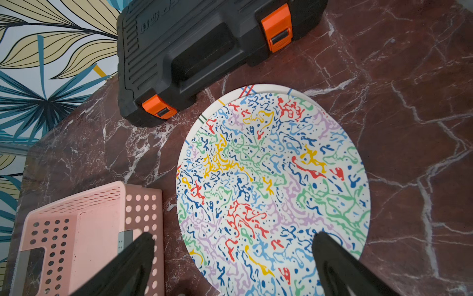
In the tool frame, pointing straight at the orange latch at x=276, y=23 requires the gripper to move up.
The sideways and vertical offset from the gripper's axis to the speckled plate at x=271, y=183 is 5cm to the right and 5cm down.
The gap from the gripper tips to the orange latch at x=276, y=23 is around 25cm.
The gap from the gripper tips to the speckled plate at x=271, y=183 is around 14cm.
